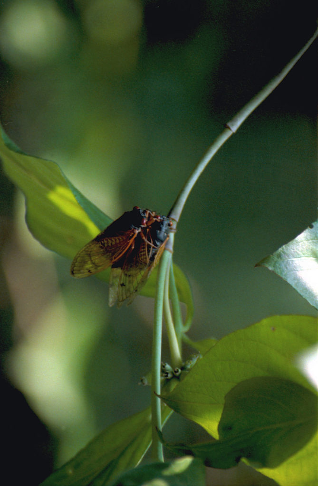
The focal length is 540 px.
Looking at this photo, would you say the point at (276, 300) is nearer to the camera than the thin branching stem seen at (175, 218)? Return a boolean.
false
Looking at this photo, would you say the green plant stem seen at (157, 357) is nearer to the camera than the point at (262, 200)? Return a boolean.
true
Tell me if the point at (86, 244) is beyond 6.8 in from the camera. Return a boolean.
true
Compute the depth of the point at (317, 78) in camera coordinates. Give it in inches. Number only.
9.8
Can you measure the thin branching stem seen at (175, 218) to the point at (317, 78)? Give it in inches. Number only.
4.2
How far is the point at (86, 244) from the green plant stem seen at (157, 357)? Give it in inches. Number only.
2.7
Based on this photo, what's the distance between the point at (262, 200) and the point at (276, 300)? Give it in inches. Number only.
2.2
